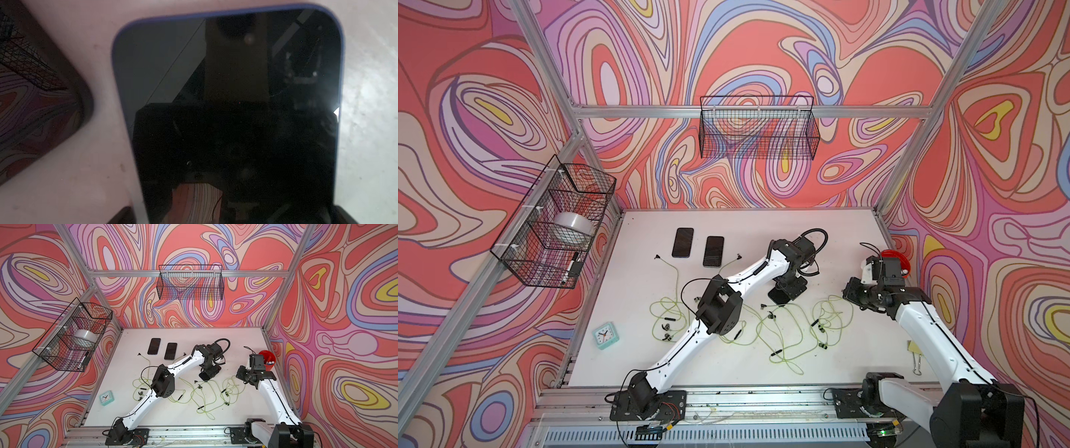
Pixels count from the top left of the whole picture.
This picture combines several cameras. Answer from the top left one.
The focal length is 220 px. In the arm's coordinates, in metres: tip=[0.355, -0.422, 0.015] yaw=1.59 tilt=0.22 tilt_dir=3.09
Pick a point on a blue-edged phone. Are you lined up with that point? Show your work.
Blue-edged phone: pixel (228, 104)
Where the gripper would land: (230, 220)
Offset right in the image ≈ -0.001 m
Offset up in the image ≈ 0.050 m
Image right, in the arm's axes = (cos(yaw), sin(yaw)) = (cos(1.59), sin(1.59)) = (-0.019, 1.000)
Image up, in the arm's axes = (-sin(yaw), cos(yaw)) = (-1.000, -0.019)
Move = offset right × image right + offset up × image up = -0.001 × (-0.019, 1.000) + 0.050 × (-1.000, -0.019) = (-0.050, -0.002) m
Goal = tip + move = (0.355, -0.422) + (-0.050, -0.002) = (0.305, -0.424) m
Distance to move = √((-0.050)² + (-0.002)²) = 0.050 m
Lined up (within 0.02 m)? 0.050 ≥ 0.02, so no
